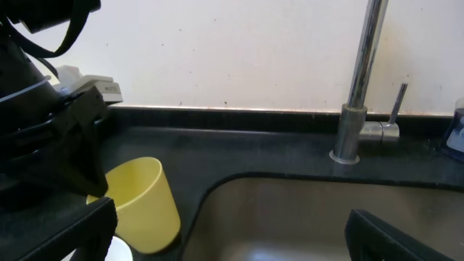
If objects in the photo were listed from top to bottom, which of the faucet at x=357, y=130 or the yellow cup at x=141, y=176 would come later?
the yellow cup
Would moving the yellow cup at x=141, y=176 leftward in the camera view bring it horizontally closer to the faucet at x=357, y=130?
no
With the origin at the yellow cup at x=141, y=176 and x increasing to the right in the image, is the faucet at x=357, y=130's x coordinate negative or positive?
positive
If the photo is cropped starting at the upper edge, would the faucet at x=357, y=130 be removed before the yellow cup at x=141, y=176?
yes
